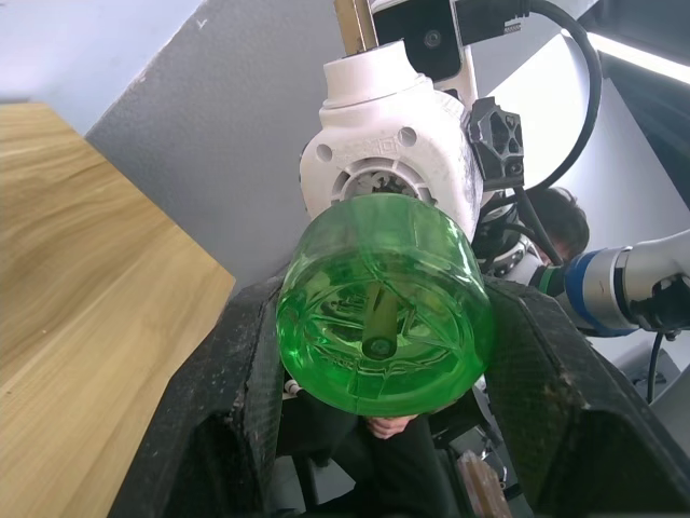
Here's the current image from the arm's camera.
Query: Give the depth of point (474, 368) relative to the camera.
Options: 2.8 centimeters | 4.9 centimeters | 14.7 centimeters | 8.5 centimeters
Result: 8.5 centimeters
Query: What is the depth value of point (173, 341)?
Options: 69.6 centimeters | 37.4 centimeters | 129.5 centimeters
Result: 37.4 centimeters
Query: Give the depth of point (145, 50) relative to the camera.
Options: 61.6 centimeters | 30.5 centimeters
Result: 61.6 centimeters
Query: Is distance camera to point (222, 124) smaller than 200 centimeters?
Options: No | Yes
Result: Yes
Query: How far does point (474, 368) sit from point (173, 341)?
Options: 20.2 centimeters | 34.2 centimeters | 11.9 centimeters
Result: 34.2 centimeters
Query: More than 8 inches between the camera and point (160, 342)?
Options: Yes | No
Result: Yes
